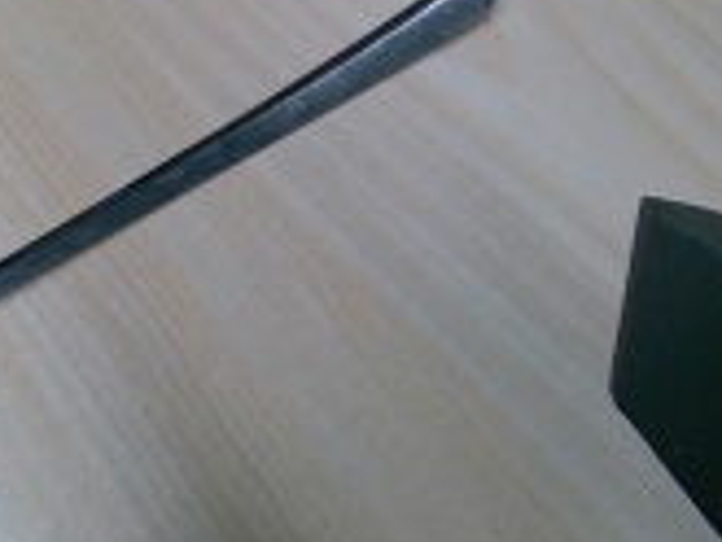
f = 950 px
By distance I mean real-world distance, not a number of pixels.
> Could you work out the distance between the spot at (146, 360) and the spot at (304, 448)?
The distance is about 1.2 inches.
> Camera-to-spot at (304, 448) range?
It's 6.1 inches away.
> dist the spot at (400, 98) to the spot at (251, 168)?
Straight line: 1.2 inches.
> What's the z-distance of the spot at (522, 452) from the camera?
The spot at (522, 452) sits about 6.2 inches away.
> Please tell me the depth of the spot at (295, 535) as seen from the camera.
5.9 inches from the camera.
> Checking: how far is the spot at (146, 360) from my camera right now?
The spot at (146, 360) sits about 6.3 inches away.
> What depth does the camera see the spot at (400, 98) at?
Approximately 7.2 inches.
